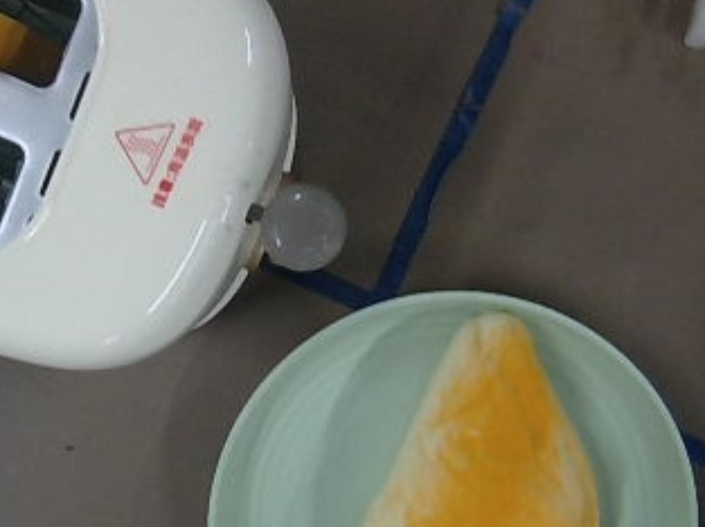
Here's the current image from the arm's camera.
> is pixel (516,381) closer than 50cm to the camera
Yes.
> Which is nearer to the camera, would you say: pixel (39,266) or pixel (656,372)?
pixel (39,266)
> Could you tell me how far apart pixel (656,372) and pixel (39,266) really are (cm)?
27.6
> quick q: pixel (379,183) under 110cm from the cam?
Yes.
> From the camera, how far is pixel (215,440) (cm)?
43.6
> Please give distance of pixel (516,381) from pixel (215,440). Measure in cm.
12.9
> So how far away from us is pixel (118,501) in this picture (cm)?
43.4
